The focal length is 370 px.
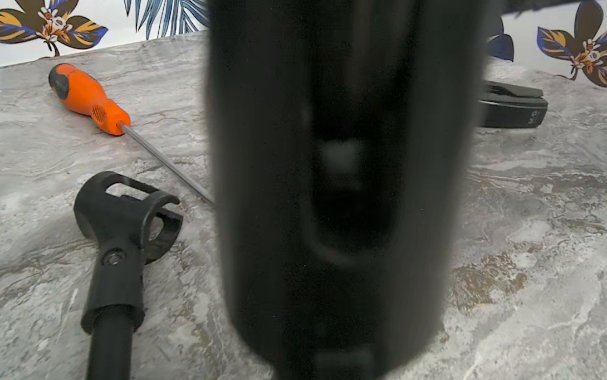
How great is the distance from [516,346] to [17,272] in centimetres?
26.5

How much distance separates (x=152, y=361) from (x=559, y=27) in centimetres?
63.3

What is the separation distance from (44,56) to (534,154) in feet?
1.840

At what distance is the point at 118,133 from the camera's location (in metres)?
0.321

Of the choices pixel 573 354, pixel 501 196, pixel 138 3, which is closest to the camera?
pixel 573 354

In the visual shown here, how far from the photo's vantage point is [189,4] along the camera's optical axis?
554 millimetres

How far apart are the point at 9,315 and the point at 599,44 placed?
67.5 cm

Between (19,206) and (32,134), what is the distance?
0.313 feet

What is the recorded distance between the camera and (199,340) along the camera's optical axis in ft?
0.599

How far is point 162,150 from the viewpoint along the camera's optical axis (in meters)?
0.311

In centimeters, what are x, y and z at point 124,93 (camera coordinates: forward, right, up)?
(38.8, -17.8, 9.1)

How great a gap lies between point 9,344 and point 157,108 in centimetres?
23.2

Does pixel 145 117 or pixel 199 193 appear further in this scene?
pixel 145 117

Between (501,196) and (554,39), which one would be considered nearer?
(501,196)

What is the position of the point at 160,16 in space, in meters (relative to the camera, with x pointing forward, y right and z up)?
(0.539, -0.199, 0.228)

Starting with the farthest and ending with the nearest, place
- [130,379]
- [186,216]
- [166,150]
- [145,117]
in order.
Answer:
[145,117] > [166,150] > [186,216] > [130,379]

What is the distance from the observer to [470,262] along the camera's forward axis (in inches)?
8.96

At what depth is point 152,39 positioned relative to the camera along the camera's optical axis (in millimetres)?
546

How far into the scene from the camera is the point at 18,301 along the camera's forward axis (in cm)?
19.8

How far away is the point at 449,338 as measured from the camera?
0.187 m

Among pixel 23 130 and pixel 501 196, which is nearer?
pixel 501 196

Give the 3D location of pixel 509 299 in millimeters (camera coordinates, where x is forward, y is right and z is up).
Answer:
(206, 118, -58)

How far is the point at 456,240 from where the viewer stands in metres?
0.241
